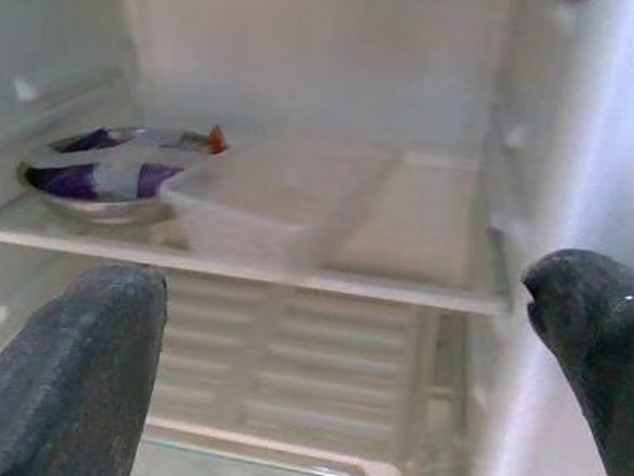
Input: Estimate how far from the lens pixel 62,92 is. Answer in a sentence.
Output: In this image, the depth of pixel 62,92 is roughly 50.8 cm.
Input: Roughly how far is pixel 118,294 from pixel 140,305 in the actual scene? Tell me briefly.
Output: Straight-line distance, pixel 118,294 to pixel 140,305: 0.6 cm.
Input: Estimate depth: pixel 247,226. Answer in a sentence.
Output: Pixel 247,226 has a depth from the camera of 37.8 cm.
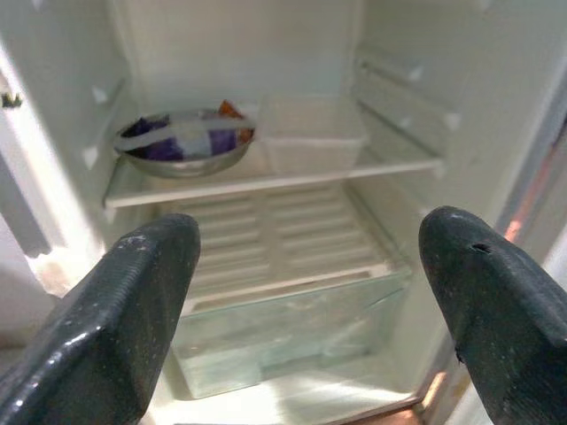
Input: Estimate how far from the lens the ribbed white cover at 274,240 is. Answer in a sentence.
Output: In this image, the depth of the ribbed white cover at 274,240 is roughly 53.3 cm.
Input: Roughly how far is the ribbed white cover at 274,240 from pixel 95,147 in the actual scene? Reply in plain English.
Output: Straight-line distance, the ribbed white cover at 274,240 to pixel 95,147: 27.1 cm.
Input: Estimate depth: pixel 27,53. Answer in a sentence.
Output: Pixel 27,53 has a depth from the camera of 24.4 cm.
